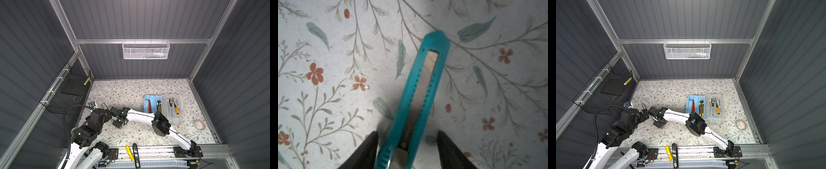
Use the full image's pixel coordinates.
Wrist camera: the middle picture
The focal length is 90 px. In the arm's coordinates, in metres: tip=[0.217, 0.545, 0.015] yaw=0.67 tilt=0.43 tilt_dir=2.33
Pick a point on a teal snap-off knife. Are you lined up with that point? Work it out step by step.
Teal snap-off knife: pixel (426, 81)
Where the gripper would land: (407, 136)
Error right in the picture ≈ 0.019 m
Error up in the picture ≈ 0.051 m
Picture right, in the arm's axes = (cos(yaw), sin(yaw)) = (cos(0.67), sin(0.67)) = (0.784, 0.621)
Picture up, in the arm's axes = (-sin(yaw), cos(yaw)) = (-0.621, 0.784)
Move = error right × picture right + error up × picture up = 0.019 × (0.784, 0.621) + 0.051 × (-0.621, 0.784) = (-0.017, 0.052) m
New position = tip + move = (0.217, 0.545) + (-0.017, 0.052) = (0.200, 0.597) m
Length of the move = √((-0.017)² + 0.052²) = 0.055 m
Lined up (within 0.02 m)? 0.055 ≥ 0.02, so no
